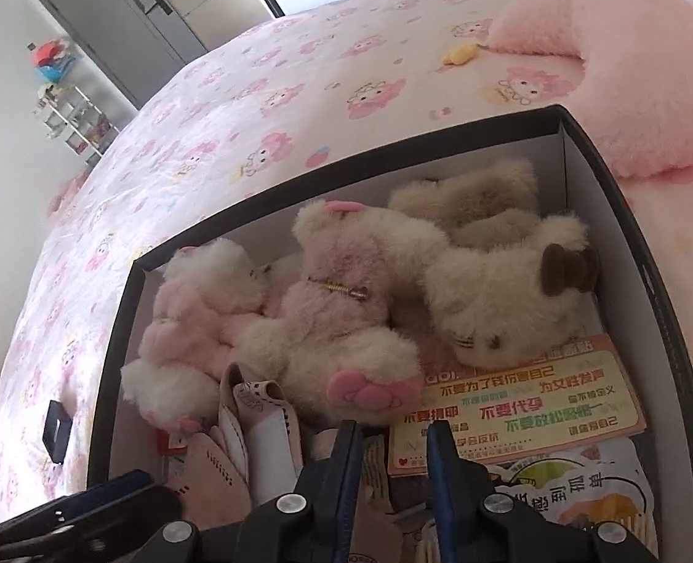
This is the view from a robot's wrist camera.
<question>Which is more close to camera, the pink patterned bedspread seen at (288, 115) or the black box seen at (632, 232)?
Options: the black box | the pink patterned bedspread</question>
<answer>the black box</answer>
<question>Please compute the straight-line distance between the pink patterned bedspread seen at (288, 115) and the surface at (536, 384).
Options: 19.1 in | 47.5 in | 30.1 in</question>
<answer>19.1 in</answer>
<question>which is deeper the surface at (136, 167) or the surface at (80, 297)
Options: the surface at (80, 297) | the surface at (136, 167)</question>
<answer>the surface at (136, 167)</answer>
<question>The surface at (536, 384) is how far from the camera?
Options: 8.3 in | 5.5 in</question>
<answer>5.5 in</answer>
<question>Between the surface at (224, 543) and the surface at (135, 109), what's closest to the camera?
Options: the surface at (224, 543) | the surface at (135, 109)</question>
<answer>the surface at (224, 543)</answer>
